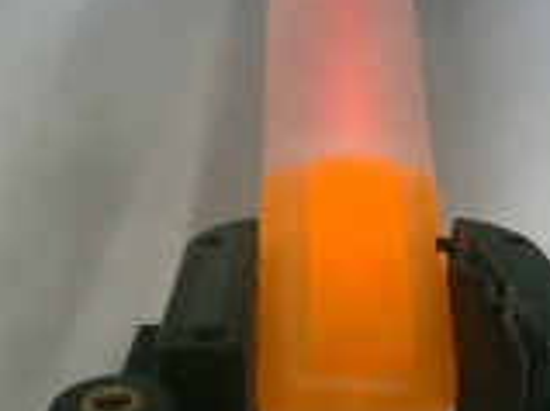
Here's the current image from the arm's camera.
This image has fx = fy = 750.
<question>how far away is the surface at (x=344, y=236) from the camera in this shot</question>
<answer>Depth: 0.09 metres.</answer>
<question>Answer this for the image: the surface at (x=378, y=295) closer to the camera than the surface at (x=102, y=60)?</question>
<answer>yep</answer>
<question>Which is further off, the highlighter at (x=351, y=157) or the surface at (x=88, y=81)?</question>
<answer>The more distant is the surface at (x=88, y=81).</answer>
<question>The surface at (x=437, y=322) is how far from the camera?</question>
<answer>I'd estimate 0.09 metres.</answer>
<question>Need depth of the surface at (x=326, y=367) from the camera.</question>
<answer>Around 0.08 metres.</answer>
